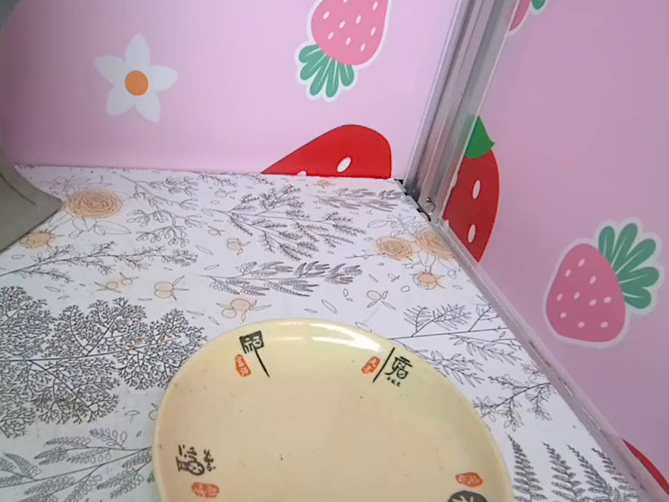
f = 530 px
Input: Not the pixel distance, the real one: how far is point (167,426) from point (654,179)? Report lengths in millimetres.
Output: 314 mm.
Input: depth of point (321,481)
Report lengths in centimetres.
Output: 22.5 cm.
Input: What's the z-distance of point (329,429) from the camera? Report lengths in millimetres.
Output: 250 mm.
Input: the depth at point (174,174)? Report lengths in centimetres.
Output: 43.6 cm.
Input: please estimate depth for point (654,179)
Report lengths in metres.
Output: 0.356 m.
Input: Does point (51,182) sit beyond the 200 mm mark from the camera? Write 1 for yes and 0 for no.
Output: 1
